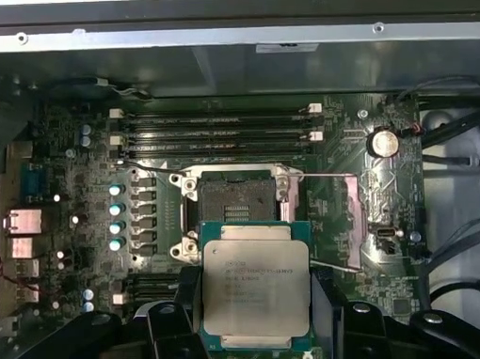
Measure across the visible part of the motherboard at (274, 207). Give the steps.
Real size ≈ 30.0 cm
Edge pixels: (10, 211), (423, 206)
Apparent size = √((423 - 10)² + (211 - 206)²) = 413 px
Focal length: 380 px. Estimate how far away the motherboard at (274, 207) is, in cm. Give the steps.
Distance from the camera = focal length · real size / apparent size = 380 · 30.0 / 413 = 27.6 cm
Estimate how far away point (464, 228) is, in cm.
29.3
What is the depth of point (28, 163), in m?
0.286
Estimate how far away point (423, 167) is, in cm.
29.9
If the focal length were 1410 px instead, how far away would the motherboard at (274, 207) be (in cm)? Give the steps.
Distance from the camera = focal length · real size / apparent size = 1410 · 30.0 / 413 = 102.4 cm
